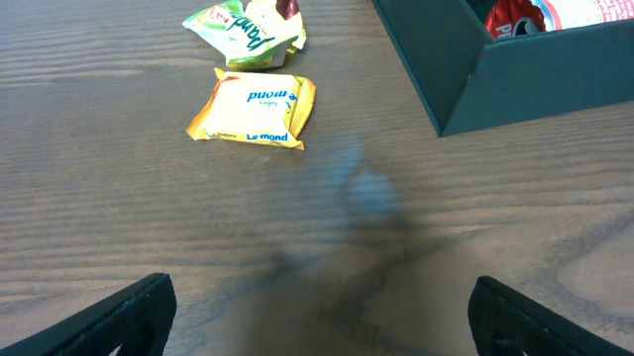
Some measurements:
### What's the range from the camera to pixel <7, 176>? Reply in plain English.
Estimated at 22.5 centimeters.

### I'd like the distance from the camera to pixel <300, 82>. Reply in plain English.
Depth: 23.1 centimeters.

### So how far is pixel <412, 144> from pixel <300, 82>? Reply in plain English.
About 9.1 centimeters apart.

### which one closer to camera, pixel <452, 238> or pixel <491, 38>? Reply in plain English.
pixel <491, 38>

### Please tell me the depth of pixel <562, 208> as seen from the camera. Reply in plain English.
It's 19.9 centimeters away.

